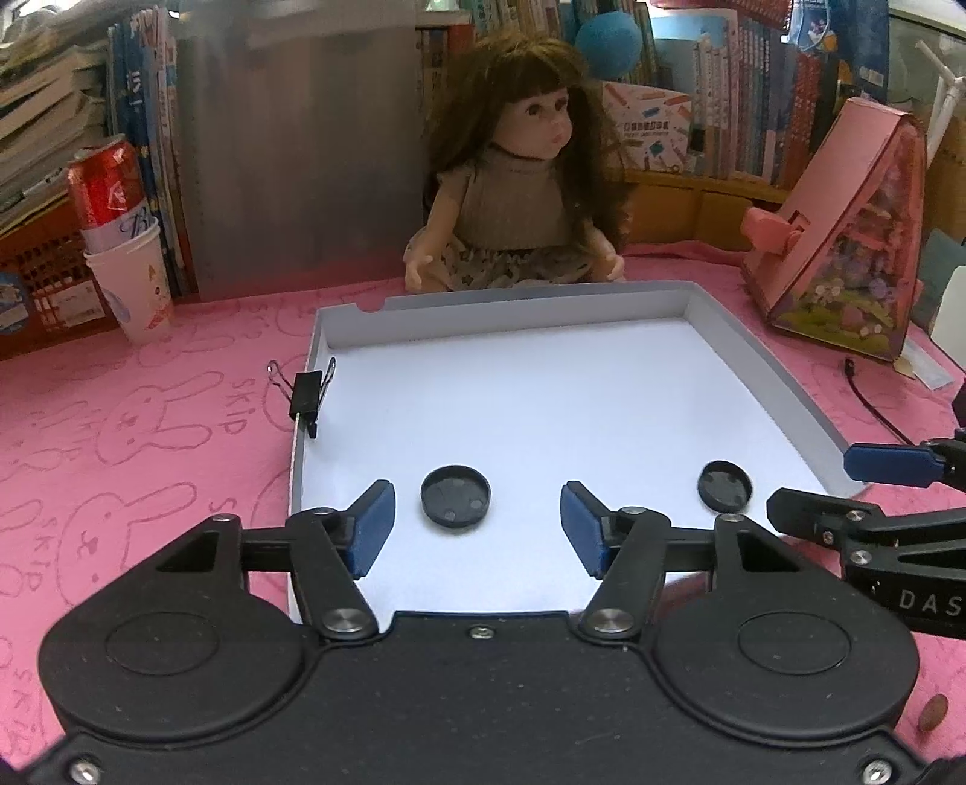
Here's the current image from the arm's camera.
Give your best guess for how wide the black round disc at pixel (454, 494) is. (Unit: mm) Roughly is fine. Just the number.
34
how far is the paper cup at pixel (132, 279) from the doll at pixel (524, 208) in real life
(Unit: mm) Roughly is fine. Just the number.
339
Camera-wise, the black round disc at pixel (454, 494) or the paper cup, which is closer?
black round disc
How far is the doll from me, looking through this camera (mm)? Roughly is fine. Just the number.
351
